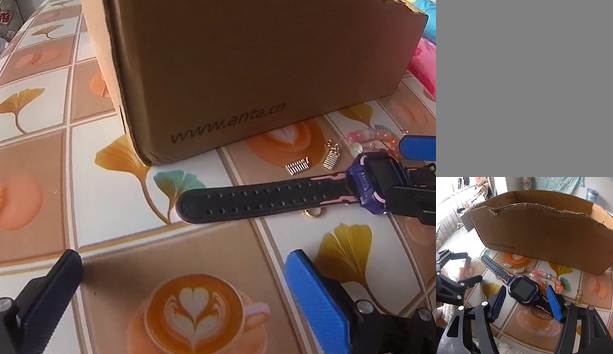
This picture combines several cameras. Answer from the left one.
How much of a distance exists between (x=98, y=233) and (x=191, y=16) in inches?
4.33

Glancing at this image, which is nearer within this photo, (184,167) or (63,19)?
(184,167)

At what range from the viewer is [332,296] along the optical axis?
7.6 centimetres

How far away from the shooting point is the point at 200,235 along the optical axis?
0.124m

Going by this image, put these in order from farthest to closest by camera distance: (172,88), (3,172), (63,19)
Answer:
(63,19), (3,172), (172,88)

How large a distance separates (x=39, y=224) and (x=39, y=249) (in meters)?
0.015

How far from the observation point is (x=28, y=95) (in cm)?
17.3

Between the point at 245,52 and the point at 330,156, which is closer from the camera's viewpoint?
the point at 245,52

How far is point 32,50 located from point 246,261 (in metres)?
0.342

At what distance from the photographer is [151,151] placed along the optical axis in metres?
0.128

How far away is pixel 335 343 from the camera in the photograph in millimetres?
62

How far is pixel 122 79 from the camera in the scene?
0.288 ft

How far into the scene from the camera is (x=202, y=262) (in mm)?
116

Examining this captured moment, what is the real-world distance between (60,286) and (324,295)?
101 millimetres

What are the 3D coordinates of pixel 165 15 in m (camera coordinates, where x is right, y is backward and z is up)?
(-0.016, -0.073, 0.057)

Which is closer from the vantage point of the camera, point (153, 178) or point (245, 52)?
point (245, 52)

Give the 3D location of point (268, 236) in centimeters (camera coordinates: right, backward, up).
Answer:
(2.7, -12.8, -3.1)

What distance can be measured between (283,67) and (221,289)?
117 millimetres

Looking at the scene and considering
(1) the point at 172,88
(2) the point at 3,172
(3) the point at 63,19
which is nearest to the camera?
(1) the point at 172,88

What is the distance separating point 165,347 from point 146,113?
105 millimetres

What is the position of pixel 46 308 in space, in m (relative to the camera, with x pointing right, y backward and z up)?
(-0.059, -0.064, -0.047)

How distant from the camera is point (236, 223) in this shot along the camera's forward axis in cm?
13.0

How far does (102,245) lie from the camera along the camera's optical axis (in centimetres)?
11.2
